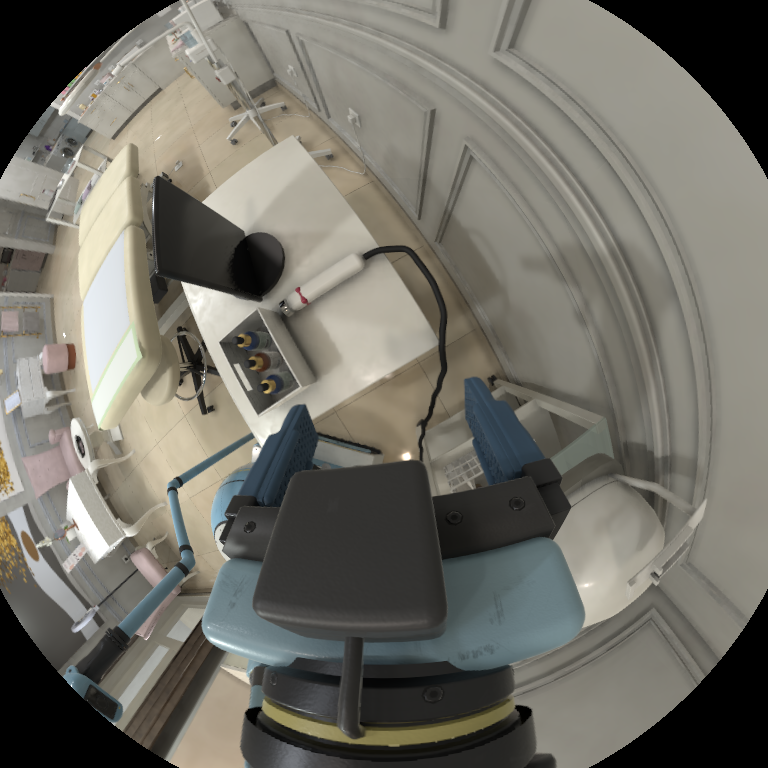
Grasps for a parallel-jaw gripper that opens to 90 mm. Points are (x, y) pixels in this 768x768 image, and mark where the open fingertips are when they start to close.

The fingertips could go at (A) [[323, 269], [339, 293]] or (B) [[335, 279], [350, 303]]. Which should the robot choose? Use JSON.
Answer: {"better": "A", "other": "finger_hits_object"}

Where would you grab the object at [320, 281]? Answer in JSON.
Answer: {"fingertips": [[313, 274], [329, 300]]}

